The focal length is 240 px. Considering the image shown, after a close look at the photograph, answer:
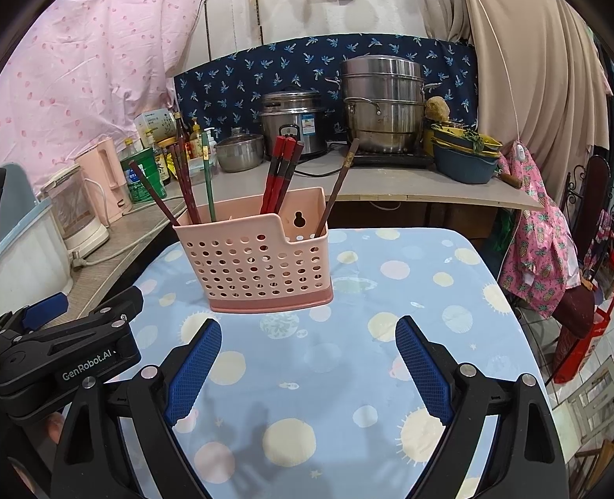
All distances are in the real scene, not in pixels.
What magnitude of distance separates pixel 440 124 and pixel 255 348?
0.904m

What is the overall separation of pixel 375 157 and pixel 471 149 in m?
0.298

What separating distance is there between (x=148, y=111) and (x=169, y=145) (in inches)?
9.28

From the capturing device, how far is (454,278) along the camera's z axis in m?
0.332

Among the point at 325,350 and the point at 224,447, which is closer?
the point at 224,447

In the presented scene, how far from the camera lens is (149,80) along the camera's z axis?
705 millimetres

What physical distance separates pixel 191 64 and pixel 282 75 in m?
0.551

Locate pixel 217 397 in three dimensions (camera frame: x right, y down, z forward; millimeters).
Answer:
(-102, 166, 224)

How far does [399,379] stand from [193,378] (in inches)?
8.78

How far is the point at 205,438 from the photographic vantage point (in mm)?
181

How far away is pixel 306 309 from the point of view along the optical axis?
0.325 metres

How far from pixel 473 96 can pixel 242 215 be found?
1071 millimetres

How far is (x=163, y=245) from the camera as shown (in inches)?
21.68

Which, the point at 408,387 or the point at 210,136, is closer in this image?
the point at 408,387

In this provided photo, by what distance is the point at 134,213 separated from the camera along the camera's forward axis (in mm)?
575

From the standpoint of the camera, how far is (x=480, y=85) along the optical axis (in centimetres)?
63.6

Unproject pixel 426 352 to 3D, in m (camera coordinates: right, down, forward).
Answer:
(0.046, 0.039, 0.079)

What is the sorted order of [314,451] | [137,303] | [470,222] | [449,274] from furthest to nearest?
[470,222]
[449,274]
[314,451]
[137,303]

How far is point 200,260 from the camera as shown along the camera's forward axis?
0.287 metres

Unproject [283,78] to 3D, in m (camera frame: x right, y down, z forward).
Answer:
(-0.103, -0.753, 0.874)

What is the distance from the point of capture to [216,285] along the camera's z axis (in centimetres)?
31.1

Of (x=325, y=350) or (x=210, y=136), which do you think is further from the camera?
(x=210, y=136)

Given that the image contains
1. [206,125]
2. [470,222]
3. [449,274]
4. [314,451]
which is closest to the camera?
[314,451]
